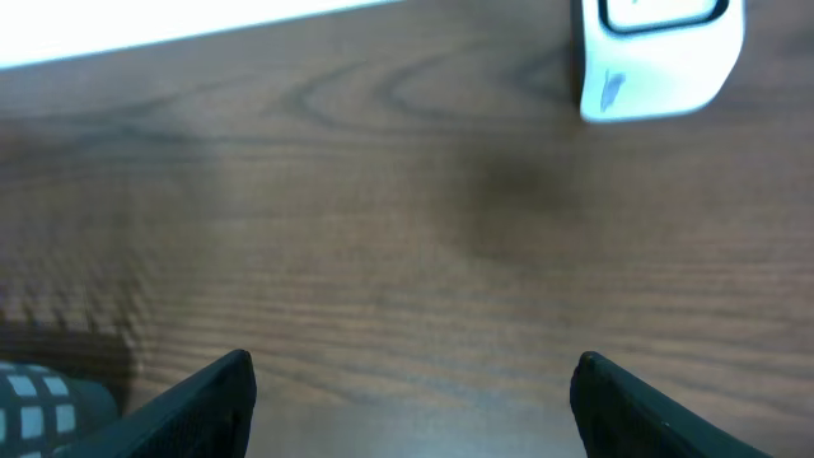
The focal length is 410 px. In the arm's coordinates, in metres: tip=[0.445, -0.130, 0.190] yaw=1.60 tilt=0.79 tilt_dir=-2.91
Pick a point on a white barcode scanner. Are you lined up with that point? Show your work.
White barcode scanner: at (656, 45)
Where the gripper would land if lowered vertically: (465, 368)
Offset right in the image ≈ 0.126 m
Offset up in the image ≈ 0.186 m
Image right, in the arm's axes = (cos(yaw), sin(yaw)) = (cos(1.60), sin(1.60)) = (-0.029, 1.000)
Image up, in the arm's axes = (-sin(yaw), cos(yaw)) = (-1.000, -0.029)
Move = offset right × image right + offset up × image up = 0.126 × (-0.029, 1.000) + 0.186 × (-1.000, -0.029) = (-0.190, 0.121) m
New position = tip + move = (0.445, -0.130) + (-0.190, 0.121) = (0.255, -0.009) m
Distance to move = √((-0.190)² + 0.121²) = 0.225 m
Lined up (within 0.02 m)? 0.225 ≥ 0.02, so no
